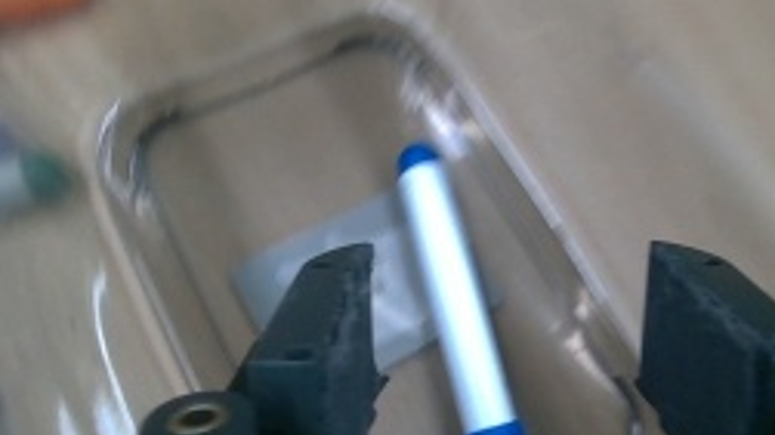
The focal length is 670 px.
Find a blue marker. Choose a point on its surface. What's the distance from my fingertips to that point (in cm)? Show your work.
Where the fingertips would meet: at (505, 286), depth ≈ 11.2 cm
Blue marker: at (492, 430), depth ≈ 18.4 cm
Forward = object depth - fingertip depth = 18.4 - 11.2 = 7.2 cm
Right of the fingertips ≈ 0.2 cm
Down from the fingertips ≈ 4.4 cm
Straight-line distance = sqrt(forward^2 + right^2 + down^2) = sqrt(7.2^2 + 0.2^2 + 4.4^2) = 8.4 cm
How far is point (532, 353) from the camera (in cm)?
21.3
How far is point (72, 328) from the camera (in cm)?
19.9
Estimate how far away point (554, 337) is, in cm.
21.5
